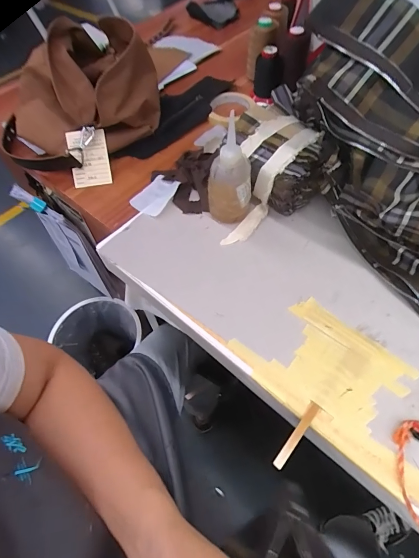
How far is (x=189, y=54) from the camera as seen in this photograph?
79.6 centimetres

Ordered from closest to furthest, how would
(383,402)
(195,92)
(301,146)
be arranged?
1. (383,402)
2. (301,146)
3. (195,92)

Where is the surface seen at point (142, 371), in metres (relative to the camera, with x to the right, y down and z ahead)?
(-0.123, 0.169, 0.621)

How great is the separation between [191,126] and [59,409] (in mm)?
568

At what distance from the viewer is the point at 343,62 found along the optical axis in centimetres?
39.8

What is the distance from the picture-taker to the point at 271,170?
1.554 ft

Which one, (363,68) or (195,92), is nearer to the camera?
(363,68)

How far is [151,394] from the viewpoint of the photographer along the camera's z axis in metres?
0.60

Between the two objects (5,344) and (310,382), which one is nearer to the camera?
(5,344)

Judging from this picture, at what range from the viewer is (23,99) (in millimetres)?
663

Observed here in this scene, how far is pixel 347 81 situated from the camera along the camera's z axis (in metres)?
0.39

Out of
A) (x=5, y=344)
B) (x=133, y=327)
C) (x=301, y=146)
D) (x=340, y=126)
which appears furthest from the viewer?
(x=133, y=327)

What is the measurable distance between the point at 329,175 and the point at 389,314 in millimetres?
201

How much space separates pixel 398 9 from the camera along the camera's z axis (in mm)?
375

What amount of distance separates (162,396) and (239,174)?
15.81 inches

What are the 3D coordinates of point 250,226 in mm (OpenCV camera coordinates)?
(64, -82, 521)

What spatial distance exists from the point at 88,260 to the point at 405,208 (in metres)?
0.68

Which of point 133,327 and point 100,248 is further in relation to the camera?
point 133,327

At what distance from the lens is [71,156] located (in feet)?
1.83

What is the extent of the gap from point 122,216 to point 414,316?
44.9 cm

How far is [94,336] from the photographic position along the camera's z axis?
1037 mm

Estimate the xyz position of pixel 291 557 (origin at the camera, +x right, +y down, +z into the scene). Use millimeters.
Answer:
(95, 322, 392)

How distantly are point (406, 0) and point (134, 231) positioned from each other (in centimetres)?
45.4
